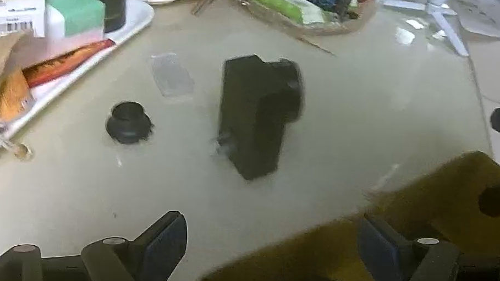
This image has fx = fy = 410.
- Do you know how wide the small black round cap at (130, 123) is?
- 1.5 inches
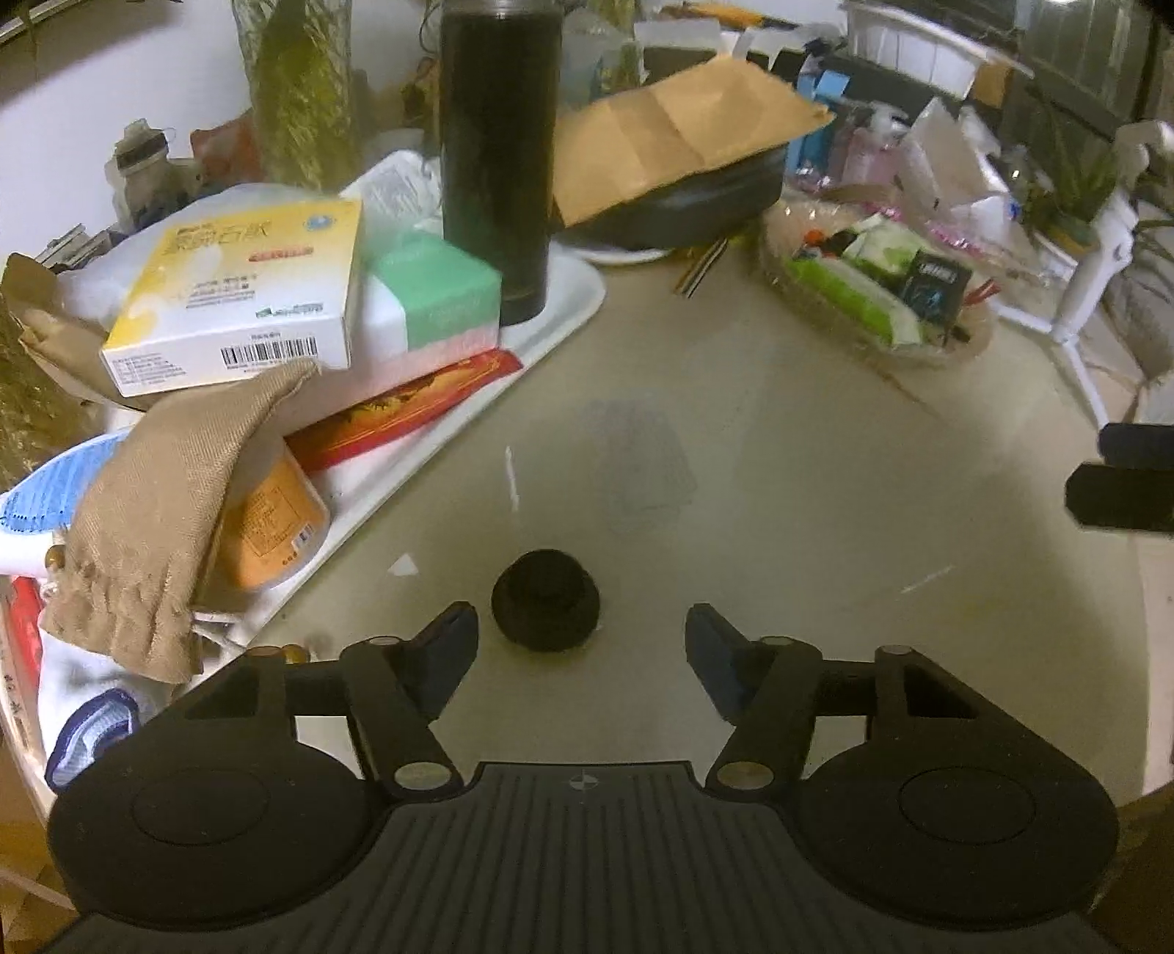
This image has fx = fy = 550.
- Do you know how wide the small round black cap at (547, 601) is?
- 1.5 inches
